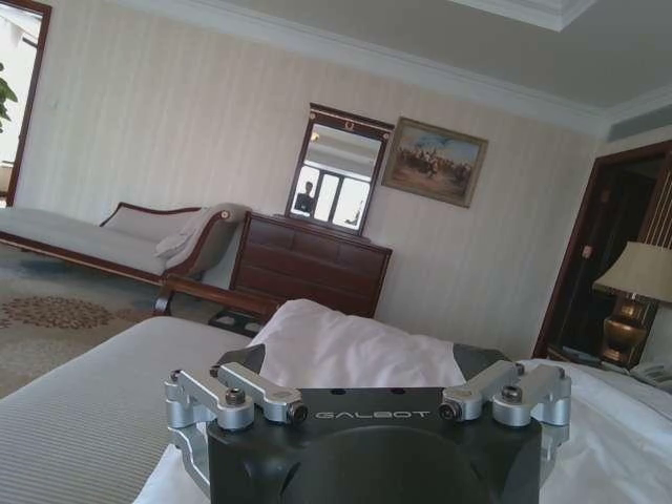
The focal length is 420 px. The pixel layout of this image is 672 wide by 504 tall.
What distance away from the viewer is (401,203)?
367.4 centimetres

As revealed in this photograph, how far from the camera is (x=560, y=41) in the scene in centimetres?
269.7

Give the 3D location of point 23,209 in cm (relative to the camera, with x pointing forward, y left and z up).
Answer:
(339.9, 259.9, 40.0)

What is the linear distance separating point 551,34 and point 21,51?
432.8cm

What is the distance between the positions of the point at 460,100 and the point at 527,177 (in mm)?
906

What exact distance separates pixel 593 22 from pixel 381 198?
6.189ft

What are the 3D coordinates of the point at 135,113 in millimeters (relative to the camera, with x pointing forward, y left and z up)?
(3587, 1758, 1254)

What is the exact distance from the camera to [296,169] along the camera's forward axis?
11.760 feet

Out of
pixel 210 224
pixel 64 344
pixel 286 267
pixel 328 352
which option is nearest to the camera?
pixel 328 352

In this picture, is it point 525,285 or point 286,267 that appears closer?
point 286,267

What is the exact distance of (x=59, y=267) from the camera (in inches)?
134.26

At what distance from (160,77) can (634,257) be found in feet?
12.456

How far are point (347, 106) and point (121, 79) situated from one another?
196.8 cm

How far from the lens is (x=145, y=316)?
9.283 feet

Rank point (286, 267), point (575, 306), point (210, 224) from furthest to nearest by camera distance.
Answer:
point (575, 306) > point (286, 267) > point (210, 224)

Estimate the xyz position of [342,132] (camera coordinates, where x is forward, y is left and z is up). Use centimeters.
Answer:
(356.6, -4.3, 107.6)

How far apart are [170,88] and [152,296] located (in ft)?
5.902

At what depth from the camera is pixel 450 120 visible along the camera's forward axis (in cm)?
360.3

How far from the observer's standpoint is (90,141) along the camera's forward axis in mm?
3605

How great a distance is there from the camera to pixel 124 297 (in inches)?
122.21

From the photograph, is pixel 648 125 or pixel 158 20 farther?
pixel 158 20

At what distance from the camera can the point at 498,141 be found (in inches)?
142.58

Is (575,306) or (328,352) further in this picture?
(575,306)
